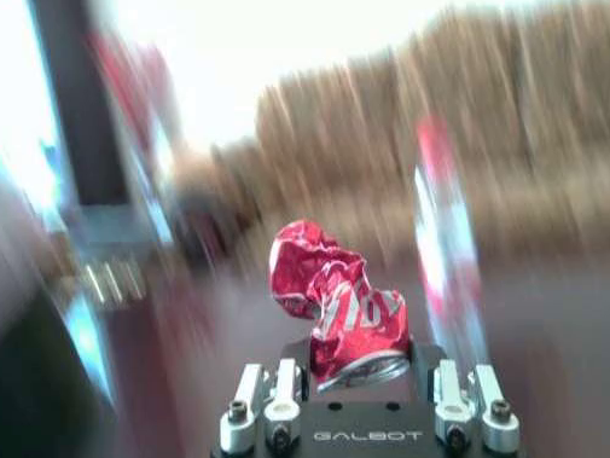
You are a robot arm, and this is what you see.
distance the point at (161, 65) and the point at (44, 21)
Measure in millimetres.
about 634 mm
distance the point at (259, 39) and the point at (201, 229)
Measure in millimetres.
about 824 mm
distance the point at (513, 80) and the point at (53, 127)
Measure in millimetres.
about 2226 mm
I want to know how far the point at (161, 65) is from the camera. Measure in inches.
about 82.7 in
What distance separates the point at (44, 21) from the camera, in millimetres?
about 2138 mm
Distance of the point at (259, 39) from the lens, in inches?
about 73.3 in
